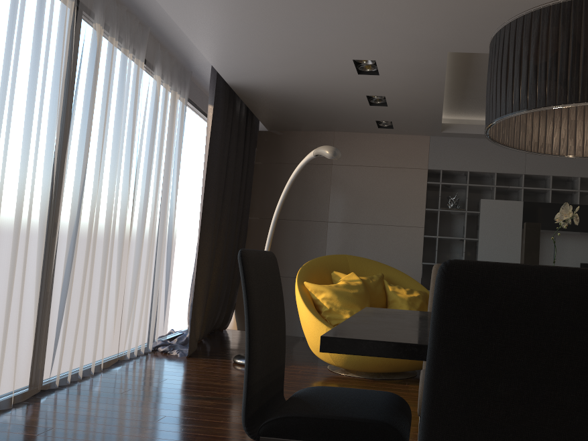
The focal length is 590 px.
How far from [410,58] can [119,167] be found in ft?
7.68

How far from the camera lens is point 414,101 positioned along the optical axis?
5512 millimetres

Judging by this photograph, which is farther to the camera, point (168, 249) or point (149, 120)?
point (168, 249)

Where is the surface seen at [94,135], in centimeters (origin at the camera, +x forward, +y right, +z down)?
(426, -135, -58)

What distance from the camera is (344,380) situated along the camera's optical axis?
468 centimetres

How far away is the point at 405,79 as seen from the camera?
4.88m

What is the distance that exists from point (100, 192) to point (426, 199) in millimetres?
3820

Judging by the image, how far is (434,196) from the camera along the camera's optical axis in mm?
7181

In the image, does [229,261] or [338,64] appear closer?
[338,64]

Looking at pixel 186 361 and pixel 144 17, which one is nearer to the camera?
pixel 144 17

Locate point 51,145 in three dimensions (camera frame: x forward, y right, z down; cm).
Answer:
(366, -139, -44)

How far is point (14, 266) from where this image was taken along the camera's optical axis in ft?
11.1

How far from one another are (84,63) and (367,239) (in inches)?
152

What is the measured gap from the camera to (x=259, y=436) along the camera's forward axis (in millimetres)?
1790

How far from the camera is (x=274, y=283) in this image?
2.08 meters

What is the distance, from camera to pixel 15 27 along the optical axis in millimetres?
3332

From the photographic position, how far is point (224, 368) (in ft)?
16.2

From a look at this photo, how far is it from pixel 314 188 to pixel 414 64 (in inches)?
115

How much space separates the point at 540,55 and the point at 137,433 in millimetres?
2651

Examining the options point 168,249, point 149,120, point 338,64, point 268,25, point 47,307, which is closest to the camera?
point 47,307

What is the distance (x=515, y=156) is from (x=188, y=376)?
14.5 feet

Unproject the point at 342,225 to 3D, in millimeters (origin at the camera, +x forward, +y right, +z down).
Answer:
(7054, 581, 60)

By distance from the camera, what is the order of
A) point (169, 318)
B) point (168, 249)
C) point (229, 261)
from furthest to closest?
point (229, 261) → point (169, 318) → point (168, 249)
